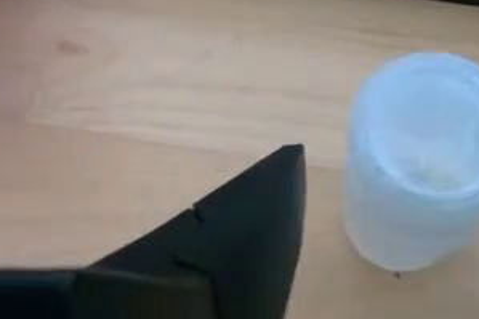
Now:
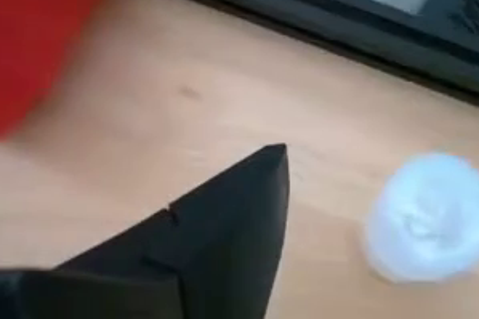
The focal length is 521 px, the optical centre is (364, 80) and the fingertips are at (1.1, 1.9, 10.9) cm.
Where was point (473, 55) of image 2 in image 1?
out of view
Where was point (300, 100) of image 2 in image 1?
[217, 32]
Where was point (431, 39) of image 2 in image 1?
out of view
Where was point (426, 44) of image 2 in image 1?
out of view
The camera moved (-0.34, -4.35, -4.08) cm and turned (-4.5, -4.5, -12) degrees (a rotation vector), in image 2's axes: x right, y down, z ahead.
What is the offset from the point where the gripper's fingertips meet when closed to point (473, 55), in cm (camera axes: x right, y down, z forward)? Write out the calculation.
Same point in image 1: out of view, so can't triangulate
Estimated depth ~ 19.7 cm
Right of the camera = (x - centre x) * depth / focal length = (473 - 364) * 19.7 / 521 = 4.1 cm
Down from the camera = (y - centre y) * depth / focal length = (55 - 80) * 19.7 / 521 = -0.9 cm
From the fingertips = (right, down, depth) - fingertips = (4.1, -0.9, 19.7) - (1.1, 1.9, 10.9) = (3.0, -2.8, 8.8) cm
Between the fingers? no
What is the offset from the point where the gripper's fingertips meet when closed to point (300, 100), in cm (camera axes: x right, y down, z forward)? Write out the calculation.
Same point in image 1: (217, 32)
Lens distortion: small
Corrected for the turn = (217, 32) rotated by (4.5, 4.5, 12) degrees = (276, -33)
Parallax in y = -33 - 100 = -133 px
Pixels from centre = -33 - 80 = -113 px
Depth = (focal length * move down - pixels from centre * move ahead) / parallax = (521 * (-4.35) - (-113) * (-4.08)) / (-133) = (-2266.35 - 461.04) / (-133) = -2727.39 / (-133) = 20.5 cm
Right of the camera = (x - centre x) * depth / focal length = (300 - 364) * 20.5 / 521 = -2.5 cm
Down from the camera = (y - centre y) * depth / focal length = (100 - 80) * 20.5 / 521 = 0.8 cm
From the fingertips = (right, down, depth) - fingertips = (-2.5, 0.8, 20.5) - (1.1, 1.9, 10.9) = (-3.6, -1.1, 9.6) cm
Between the fingers? no
